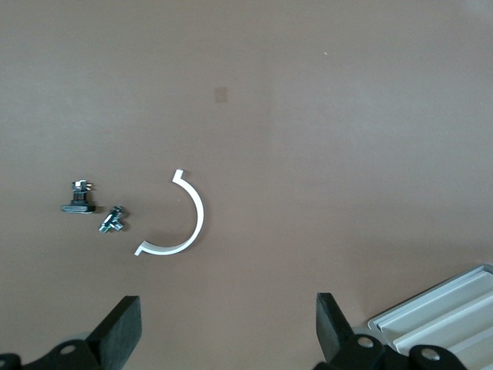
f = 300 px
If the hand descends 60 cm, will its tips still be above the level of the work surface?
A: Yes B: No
B

